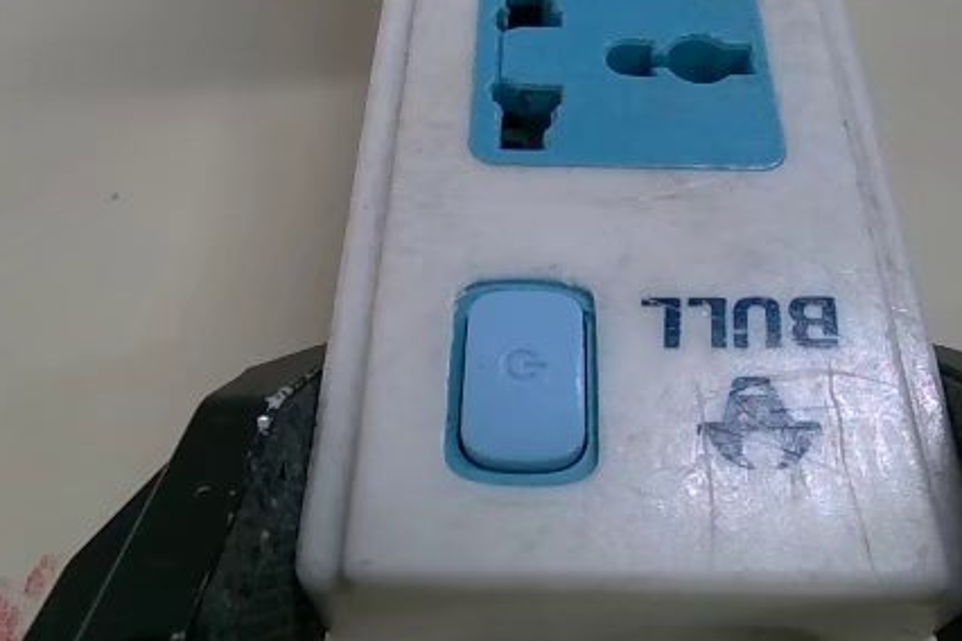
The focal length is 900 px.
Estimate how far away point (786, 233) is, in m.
0.09
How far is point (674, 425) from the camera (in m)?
0.08
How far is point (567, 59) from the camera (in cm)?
10.1
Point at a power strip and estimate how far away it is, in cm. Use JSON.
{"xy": [633, 436], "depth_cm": 7.7}
